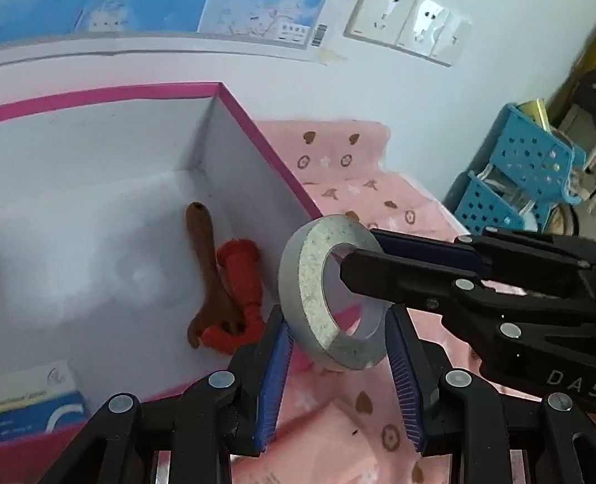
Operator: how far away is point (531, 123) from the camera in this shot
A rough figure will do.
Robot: 65cm.
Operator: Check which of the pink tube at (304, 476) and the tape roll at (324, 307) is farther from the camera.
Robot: The pink tube.
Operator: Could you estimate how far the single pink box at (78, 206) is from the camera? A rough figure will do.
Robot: 27cm.
